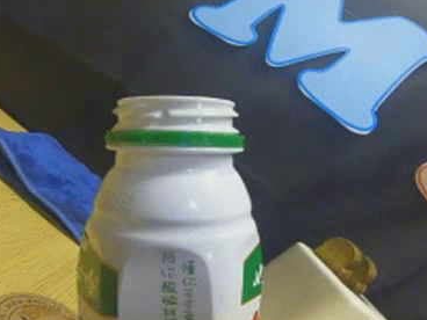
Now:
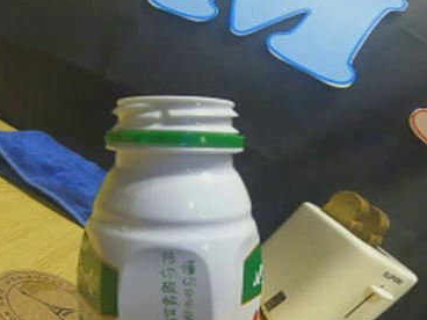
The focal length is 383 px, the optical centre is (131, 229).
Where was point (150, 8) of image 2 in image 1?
[189, 25]
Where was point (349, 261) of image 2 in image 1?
[333, 307]
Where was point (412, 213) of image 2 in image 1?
[397, 263]
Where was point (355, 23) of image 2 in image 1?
[389, 69]
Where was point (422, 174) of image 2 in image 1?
[415, 227]
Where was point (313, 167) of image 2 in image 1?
[315, 210]
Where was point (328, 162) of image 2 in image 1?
[330, 207]
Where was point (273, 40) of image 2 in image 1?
[305, 76]
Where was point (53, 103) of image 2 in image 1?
[69, 107]
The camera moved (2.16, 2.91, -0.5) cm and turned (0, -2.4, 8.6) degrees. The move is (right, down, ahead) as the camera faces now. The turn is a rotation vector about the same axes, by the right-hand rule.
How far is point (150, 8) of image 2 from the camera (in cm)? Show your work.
Match in image 1: (189, 25)
Lens distortion: too large to triangulate
Estimated depth ~ 52.5 cm
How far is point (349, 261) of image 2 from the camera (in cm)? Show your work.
Match in image 1: (333, 307)
Lens distortion: too large to triangulate
Estimated depth ~ 34.3 cm
